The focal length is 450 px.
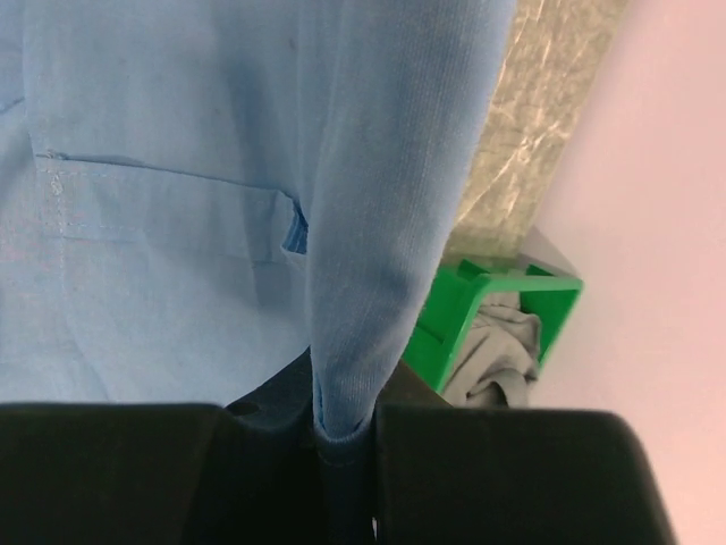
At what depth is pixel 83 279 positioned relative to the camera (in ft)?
0.674

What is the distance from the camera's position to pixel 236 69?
0.190 meters

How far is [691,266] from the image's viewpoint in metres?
0.440

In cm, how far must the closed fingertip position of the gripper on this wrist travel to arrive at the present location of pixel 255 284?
9.3

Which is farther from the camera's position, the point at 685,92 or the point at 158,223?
the point at 685,92

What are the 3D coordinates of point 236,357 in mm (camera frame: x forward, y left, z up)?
(239, 73, -47)

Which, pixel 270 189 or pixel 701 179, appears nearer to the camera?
pixel 270 189

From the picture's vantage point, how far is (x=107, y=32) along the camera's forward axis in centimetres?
16.9

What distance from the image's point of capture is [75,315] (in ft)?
0.680

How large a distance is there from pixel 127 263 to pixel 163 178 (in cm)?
4.6

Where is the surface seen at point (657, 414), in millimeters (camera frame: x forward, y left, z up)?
(459, -297, -151)

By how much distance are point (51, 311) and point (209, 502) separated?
216mm

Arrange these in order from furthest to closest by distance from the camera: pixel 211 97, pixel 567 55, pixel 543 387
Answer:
pixel 543 387
pixel 567 55
pixel 211 97

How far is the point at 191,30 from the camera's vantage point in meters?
0.179

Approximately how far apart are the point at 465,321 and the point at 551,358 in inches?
9.81

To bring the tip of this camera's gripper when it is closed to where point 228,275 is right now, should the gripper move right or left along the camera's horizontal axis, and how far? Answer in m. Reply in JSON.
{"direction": "left", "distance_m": 0.067}

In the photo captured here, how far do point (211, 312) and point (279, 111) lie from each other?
0.107 meters

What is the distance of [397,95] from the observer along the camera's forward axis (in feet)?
0.244

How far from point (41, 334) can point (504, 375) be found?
1.304 ft

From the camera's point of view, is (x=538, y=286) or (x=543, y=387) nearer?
(x=538, y=286)

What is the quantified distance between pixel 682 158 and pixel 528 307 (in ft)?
0.715

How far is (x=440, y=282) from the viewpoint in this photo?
368 mm

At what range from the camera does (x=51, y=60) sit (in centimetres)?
16.8

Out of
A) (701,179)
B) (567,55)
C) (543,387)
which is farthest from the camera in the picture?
(543,387)

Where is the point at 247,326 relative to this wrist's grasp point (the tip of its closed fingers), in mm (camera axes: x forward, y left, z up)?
(83, 59, -11)

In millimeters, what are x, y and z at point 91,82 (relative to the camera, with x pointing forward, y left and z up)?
(177, 113, 75)

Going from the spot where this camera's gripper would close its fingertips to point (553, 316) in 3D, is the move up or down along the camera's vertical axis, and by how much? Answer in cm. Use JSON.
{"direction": "down", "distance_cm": 3.5}
